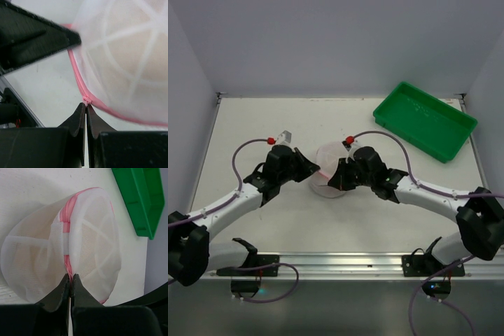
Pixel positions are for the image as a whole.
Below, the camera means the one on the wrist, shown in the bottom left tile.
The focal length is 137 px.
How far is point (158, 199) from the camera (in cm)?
63.8
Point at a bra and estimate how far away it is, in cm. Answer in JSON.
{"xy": [33, 261], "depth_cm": 17.4}
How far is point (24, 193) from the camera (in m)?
0.227
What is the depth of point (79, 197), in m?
0.156
